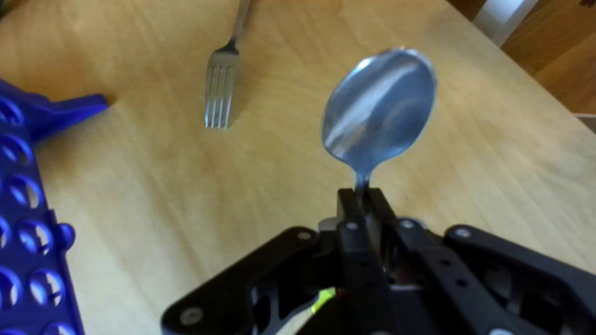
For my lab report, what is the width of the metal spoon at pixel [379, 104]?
Looks like 5 cm.
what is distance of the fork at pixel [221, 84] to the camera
Close to 31 cm.
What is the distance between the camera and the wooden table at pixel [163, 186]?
The wooden table at pixel [163, 186] sits about 30 cm away.
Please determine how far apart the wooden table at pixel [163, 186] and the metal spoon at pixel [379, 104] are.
Estimated: 23 cm.
